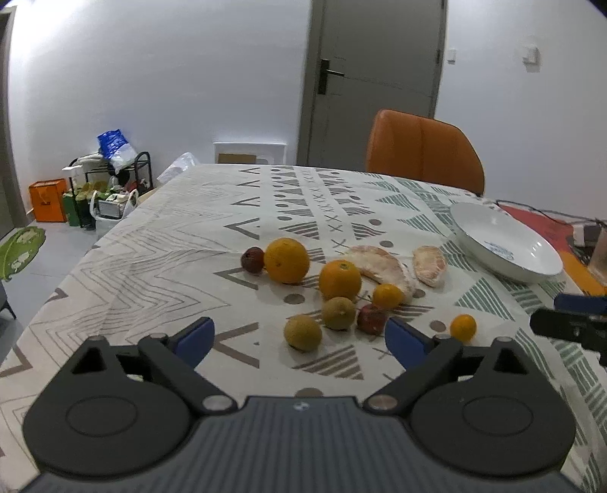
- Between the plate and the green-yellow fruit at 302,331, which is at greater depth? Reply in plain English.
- The plate sits farther back.
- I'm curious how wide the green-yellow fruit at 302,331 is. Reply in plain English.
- About 2.7cm across.
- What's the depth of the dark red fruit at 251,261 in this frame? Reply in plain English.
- 26.6cm from the camera.
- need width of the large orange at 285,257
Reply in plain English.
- Maybe 4.1cm.
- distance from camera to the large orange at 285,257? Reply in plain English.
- That's 24.8cm.
